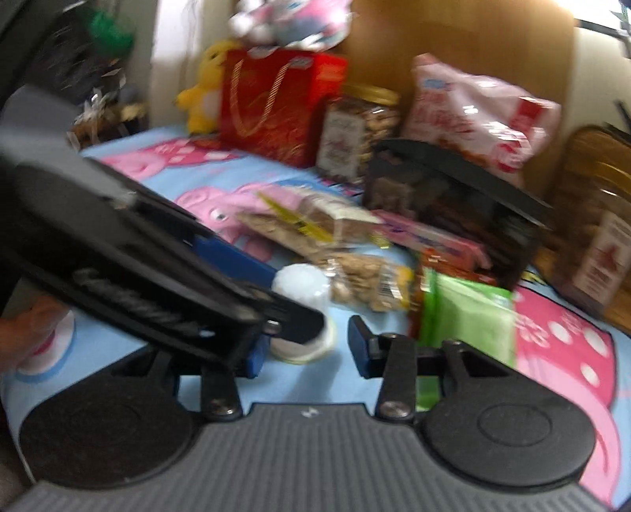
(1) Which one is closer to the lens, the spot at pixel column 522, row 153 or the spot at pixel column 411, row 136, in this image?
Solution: spot at pixel column 522, row 153
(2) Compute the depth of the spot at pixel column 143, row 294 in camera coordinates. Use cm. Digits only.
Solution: 6.2
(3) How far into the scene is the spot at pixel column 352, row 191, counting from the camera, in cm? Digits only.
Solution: 41.0
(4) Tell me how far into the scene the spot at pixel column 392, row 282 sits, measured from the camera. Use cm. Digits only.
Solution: 19.7
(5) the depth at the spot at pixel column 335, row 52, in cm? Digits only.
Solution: 46.5
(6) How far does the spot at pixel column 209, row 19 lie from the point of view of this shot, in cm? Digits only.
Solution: 59.7
